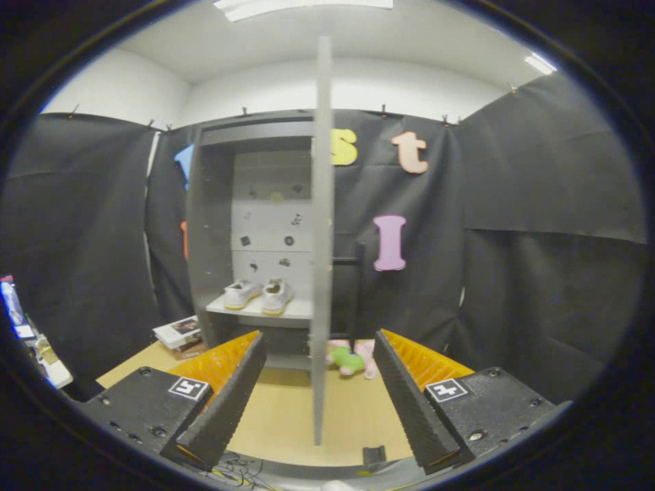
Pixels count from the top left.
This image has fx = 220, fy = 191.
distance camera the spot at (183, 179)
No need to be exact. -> Maybe 1.03 m.
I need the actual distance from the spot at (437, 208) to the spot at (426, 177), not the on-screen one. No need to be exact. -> About 0.19 m apart.
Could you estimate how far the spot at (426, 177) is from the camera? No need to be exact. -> Somewhere near 1.00 m.
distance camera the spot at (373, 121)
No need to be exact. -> Around 1.00 m.
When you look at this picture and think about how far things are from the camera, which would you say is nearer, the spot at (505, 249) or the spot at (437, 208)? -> The spot at (505, 249) is the nearer one.
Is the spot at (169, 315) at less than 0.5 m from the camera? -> No
